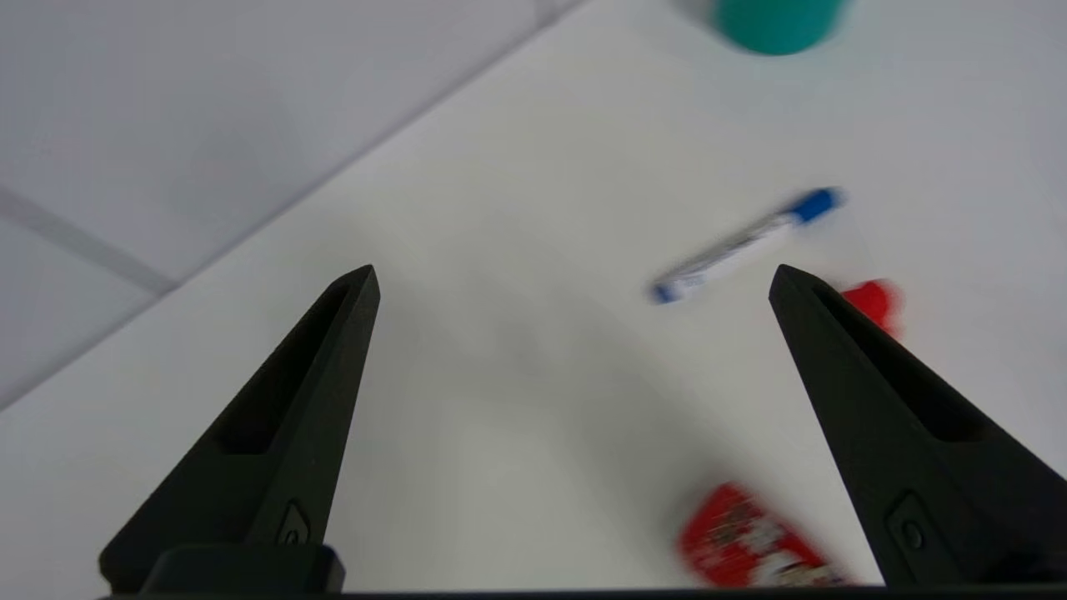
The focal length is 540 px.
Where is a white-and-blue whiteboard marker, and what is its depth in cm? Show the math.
Location: (764, 236)
Edges: (653, 298), (837, 196)
Size in pixels = sqrt((837 - 653)**2 + (298 - 196)**2) = 210 px
Physical size ~ 14.7 cm
Depth = focal length * physical size / size in pixels = 540 * 14.7 / 210 = 37.8 cm
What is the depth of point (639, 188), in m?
0.416
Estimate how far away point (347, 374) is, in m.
0.100
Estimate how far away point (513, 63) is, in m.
0.489
